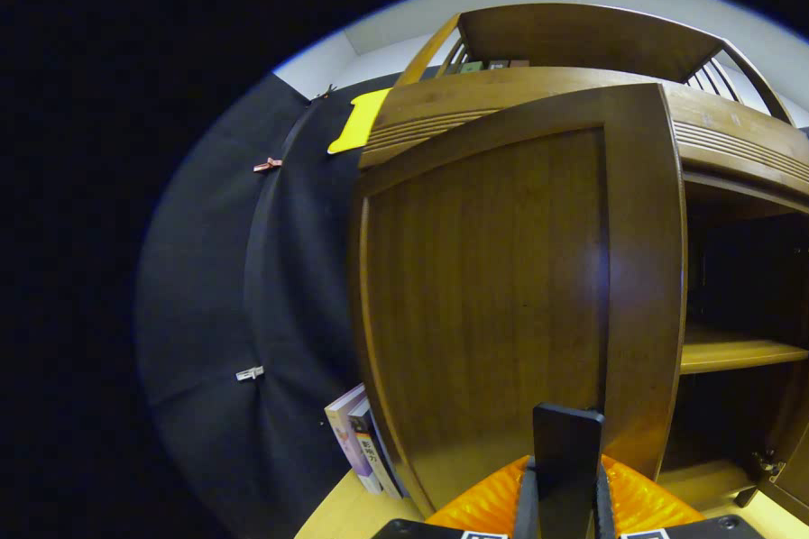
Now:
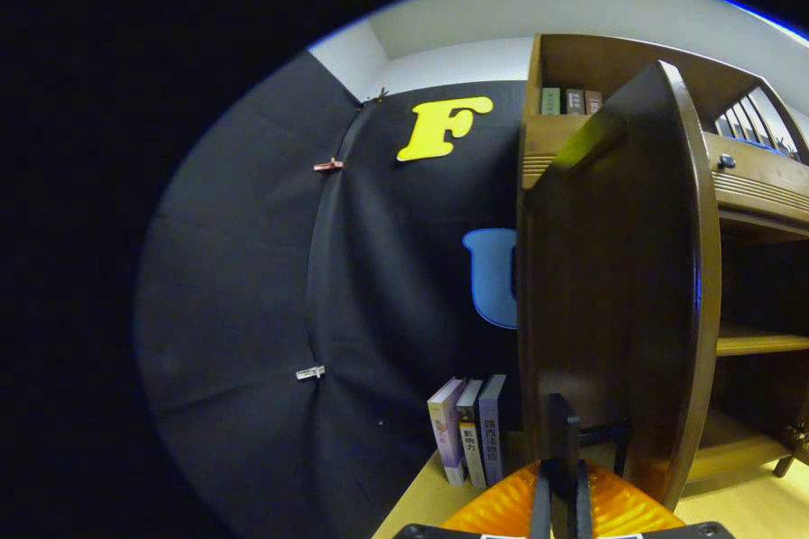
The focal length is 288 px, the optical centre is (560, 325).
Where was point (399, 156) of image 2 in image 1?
[329, 149]
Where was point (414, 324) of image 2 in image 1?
[337, 323]
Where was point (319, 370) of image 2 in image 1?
[258, 371]
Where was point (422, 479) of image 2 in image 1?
[343, 486]
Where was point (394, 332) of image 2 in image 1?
[321, 331]
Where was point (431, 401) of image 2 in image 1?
[329, 409]
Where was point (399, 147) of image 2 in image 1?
[330, 140]
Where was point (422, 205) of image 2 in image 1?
[346, 195]
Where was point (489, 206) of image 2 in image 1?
hidden
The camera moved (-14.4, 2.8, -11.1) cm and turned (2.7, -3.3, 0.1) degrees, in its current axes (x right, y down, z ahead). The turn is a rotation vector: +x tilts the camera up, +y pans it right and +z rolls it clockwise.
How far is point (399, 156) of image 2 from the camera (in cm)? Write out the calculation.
Match in image 1: (329, 149)
Lens distortion: too large to triangulate
Depth by eye ≈ 64.9 cm
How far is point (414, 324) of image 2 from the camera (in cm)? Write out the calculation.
Match in image 1: (337, 323)
Lens distortion: too large to triangulate
Depth by eye ≈ 75.2 cm
